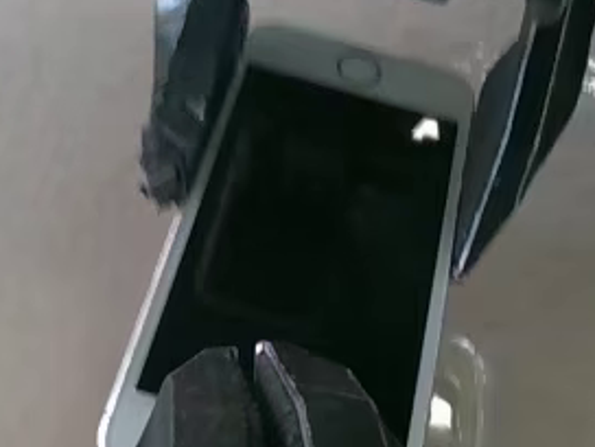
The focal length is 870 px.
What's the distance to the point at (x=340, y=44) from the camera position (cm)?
Approximately 20.3 centimeters.

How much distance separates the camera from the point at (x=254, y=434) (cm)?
Approximately 7.3 centimeters.

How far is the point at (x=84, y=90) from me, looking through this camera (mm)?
Approximately 240 millimeters.

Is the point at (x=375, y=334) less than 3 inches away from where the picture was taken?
Nope.

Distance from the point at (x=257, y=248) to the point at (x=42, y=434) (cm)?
Approximately 5.6 centimeters.

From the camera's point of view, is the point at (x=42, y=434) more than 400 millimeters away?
Nope.

